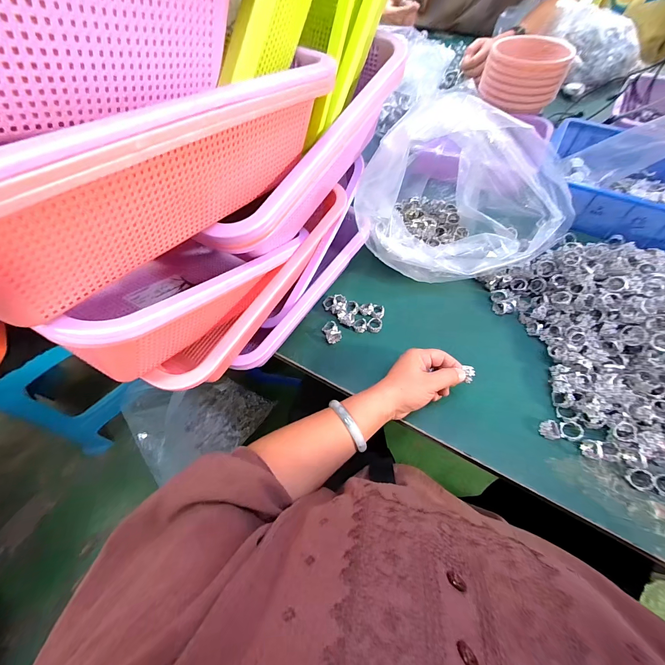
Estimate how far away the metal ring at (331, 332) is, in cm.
45.7
